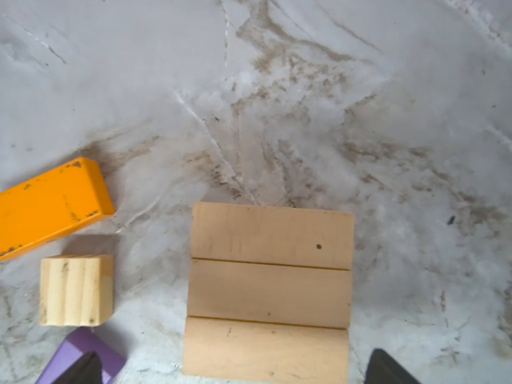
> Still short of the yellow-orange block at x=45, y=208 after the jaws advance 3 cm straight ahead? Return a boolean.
true
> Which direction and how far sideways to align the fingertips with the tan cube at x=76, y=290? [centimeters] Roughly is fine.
left by 7
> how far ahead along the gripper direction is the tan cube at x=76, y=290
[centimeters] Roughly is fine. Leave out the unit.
4
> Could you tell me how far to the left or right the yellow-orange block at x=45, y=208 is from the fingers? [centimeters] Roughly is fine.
left by 9
